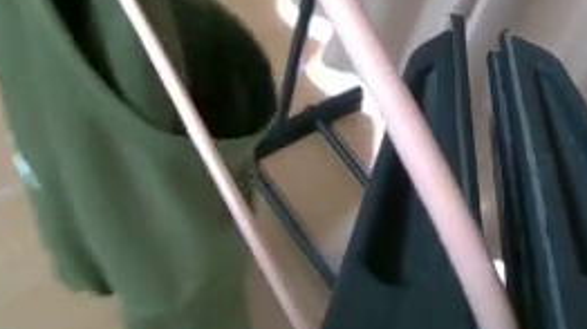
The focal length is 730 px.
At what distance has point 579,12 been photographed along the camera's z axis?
82.0 centimetres

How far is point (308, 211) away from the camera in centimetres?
124.7

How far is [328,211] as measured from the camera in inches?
49.09

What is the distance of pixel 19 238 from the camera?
1.211 meters

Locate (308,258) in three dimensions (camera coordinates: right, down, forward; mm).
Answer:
(29, 148, 1205)

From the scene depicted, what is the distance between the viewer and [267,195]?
1.267 m

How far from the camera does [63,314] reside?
3.797 feet

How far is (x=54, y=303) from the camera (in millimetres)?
1169

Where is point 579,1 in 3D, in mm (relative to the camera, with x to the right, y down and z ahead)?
(335, -191, 810)

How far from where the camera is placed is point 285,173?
1.279 metres

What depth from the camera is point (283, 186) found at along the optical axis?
1267mm
